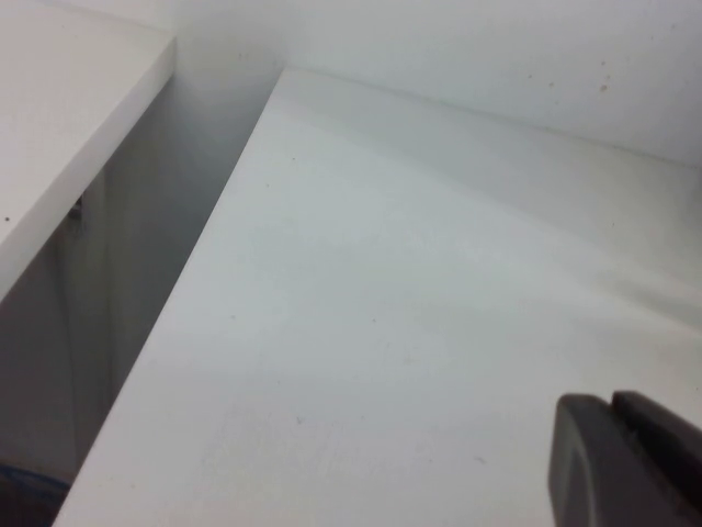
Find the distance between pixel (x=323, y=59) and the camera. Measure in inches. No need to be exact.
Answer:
23 inches
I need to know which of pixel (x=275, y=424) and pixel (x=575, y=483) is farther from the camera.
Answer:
pixel (x=275, y=424)
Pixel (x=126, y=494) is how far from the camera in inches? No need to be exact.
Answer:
10 inches
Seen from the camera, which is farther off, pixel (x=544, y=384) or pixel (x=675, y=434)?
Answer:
pixel (x=544, y=384)
